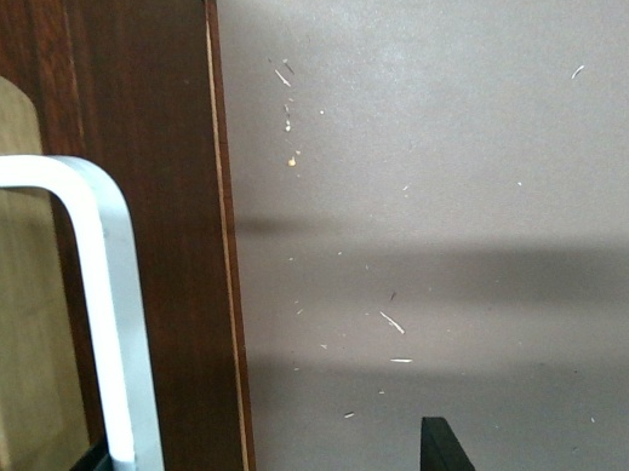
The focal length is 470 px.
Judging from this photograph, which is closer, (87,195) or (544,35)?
(87,195)

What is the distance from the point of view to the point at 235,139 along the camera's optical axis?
0.26 m

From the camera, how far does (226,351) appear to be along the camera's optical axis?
10.13 inches

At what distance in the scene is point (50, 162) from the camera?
11.2 centimetres

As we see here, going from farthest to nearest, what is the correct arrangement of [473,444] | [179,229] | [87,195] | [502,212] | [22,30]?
1. [473,444]
2. [502,212]
3. [179,229]
4. [22,30]
5. [87,195]

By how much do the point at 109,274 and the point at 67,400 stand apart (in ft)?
0.17

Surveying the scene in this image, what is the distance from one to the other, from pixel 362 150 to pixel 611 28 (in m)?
0.12

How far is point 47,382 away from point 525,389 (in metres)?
0.23

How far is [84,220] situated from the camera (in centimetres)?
11.0

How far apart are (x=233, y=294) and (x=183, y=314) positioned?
5.5 centimetres

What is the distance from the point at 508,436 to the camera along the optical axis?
25.2cm

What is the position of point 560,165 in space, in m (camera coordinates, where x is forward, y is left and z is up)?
(0.226, -0.118, 0.034)

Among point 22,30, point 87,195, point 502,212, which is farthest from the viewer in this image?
point 502,212

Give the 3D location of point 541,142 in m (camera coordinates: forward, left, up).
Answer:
(0.226, -0.109, 0.045)

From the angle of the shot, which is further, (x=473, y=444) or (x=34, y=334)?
(x=473, y=444)

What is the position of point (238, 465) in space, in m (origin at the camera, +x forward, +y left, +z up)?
(0.266, 0.044, -0.134)

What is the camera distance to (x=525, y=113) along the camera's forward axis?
22.6cm

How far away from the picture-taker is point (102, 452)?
0.12 metres

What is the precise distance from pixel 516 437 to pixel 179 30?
0.27 meters

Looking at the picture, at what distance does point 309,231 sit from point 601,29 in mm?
167

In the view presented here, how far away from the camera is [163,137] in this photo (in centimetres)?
20.1

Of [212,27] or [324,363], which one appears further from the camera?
[324,363]

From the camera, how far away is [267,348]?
0.913 feet
